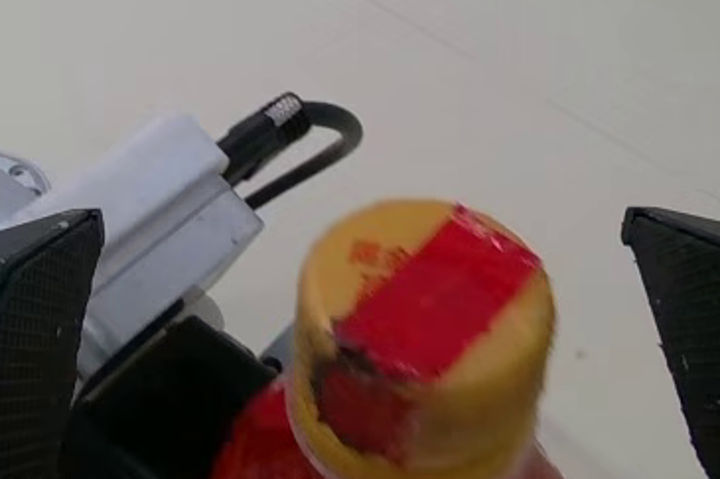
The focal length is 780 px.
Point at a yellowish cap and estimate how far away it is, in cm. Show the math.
Position in the image: (423, 336)
Endpoints: (297, 337), (544, 367)
Apparent size = √((544 - 297)² + (367 - 337)²) = 249 px
Real size ≈ 2.7 cm
Depth = focal length × real size / apparent size = 780 × 2.7 / 249 = 8.5 cm
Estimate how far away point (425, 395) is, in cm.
7.4
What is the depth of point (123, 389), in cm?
16.0
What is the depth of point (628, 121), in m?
0.398
